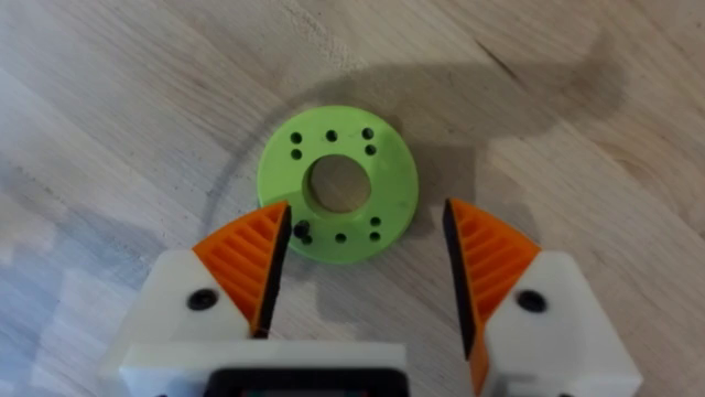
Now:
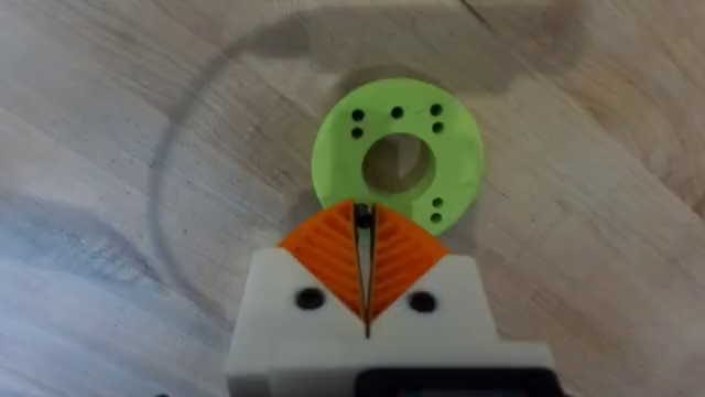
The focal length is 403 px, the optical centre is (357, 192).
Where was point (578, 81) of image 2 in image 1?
[610, 134]
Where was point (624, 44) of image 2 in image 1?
[655, 102]
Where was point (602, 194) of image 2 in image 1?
[638, 247]
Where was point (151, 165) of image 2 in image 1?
[208, 194]
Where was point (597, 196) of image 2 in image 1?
[633, 249]
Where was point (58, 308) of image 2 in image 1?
[112, 319]
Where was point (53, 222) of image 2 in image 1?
[119, 239]
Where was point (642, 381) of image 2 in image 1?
out of view
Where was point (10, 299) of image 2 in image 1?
[73, 307]
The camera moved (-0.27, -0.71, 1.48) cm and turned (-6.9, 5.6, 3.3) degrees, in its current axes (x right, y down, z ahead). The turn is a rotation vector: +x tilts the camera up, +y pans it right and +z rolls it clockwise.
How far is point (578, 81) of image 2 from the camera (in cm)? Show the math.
Match in image 1: (610, 134)
Lens distortion: small
Without the rotation = (610, 134) rotated by (6.9, -5.6, -3.3) degrees = (559, 75)
Parallax in x = 559 - 578 = -19 px
Pixels from centre = 559 - 357 = 202 px
Depth = (focal length * move right - pixels from centre * move ahead) / parallax = (403 * (-0.27) - 202 * 1.48) / (-19) = (-108.81 - 298.96) / (-19) = -407.77 / (-19) = 21.5 cm
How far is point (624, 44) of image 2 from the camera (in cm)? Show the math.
Match in image 1: (655, 102)
Lens distortion: small
Without the rotation = (655, 102) rotated by (6.9, -5.6, -3.3) degrees = (601, 41)
Parallax in x = 601 - 624 = -23 px
Pixels from centre = 601 - 357 = 244 px
Depth = (focal length * move right - pixels from centre * move ahead) / parallax = (403 * (-0.27) - 244 * 1.48) / (-23) = (-108.81 - 361.12) / (-23) = -469.93 / (-23) = 20.4 cm
